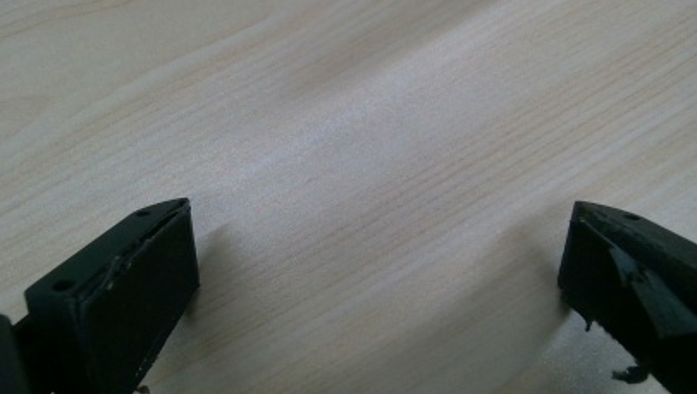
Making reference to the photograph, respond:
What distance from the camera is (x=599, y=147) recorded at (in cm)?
11.3

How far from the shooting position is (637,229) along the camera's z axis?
7.0 cm

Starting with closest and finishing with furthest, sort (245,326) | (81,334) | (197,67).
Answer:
(81,334) → (245,326) → (197,67)

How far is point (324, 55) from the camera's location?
0.122m

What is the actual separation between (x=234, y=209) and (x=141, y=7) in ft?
0.268

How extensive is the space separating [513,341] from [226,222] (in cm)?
8.5

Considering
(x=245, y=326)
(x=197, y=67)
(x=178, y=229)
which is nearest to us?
(x=178, y=229)

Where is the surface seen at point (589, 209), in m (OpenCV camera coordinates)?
(0.051, 0.003, 0.080)

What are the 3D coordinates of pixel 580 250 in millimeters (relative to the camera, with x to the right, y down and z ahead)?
(50, 11, 80)

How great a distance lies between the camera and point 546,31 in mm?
124

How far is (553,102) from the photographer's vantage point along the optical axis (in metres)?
0.117

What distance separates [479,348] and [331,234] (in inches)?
1.94

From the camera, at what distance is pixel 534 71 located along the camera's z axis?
0.394 feet

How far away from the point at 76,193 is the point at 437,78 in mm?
116

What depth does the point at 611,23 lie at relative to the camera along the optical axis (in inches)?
4.91

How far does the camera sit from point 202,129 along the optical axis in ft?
0.376

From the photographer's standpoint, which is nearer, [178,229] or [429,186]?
[178,229]

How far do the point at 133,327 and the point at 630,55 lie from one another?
0.157 meters

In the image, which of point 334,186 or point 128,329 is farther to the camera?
point 334,186

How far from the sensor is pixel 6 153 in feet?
0.369

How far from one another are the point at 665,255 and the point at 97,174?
0.454ft

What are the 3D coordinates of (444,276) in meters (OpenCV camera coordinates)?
(0.026, 0.022, 0.103)

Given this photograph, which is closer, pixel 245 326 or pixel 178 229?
pixel 178 229
